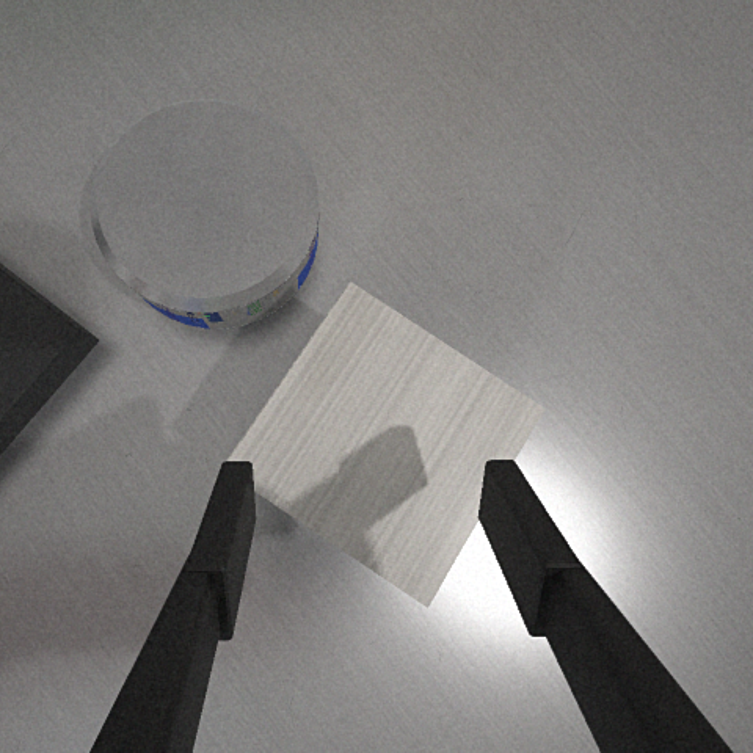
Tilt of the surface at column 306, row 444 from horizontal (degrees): 0
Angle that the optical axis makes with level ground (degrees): 79
